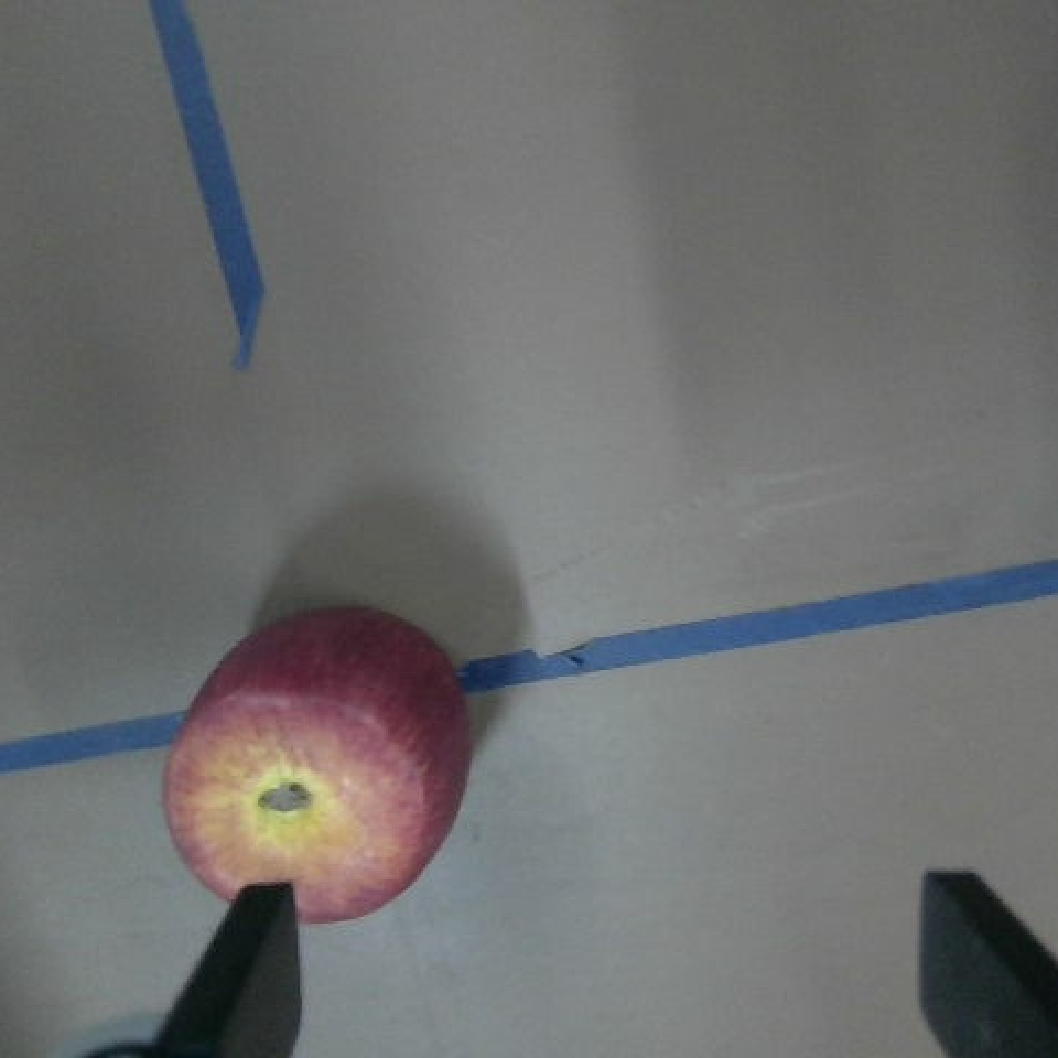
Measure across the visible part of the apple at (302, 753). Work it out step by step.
Actual size ≈ 7.0 cm
Opposite edges: (184, 720), (460, 799)
Apparent size = √((460 − 184)² + (799 − 720)²) = 287 px
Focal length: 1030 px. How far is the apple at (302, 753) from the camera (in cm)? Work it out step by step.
Distance from the camera = focal length × actual size / apparent size = 1030 × 7.0 / 287 = 25.1 cm
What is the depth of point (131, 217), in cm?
26.9
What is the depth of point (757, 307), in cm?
26.2
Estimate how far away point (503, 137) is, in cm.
25.6
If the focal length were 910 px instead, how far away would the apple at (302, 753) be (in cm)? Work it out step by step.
Distance from the camera = focal length × actual size / apparent size = 910 × 7.0 / 287 = 22.2 cm
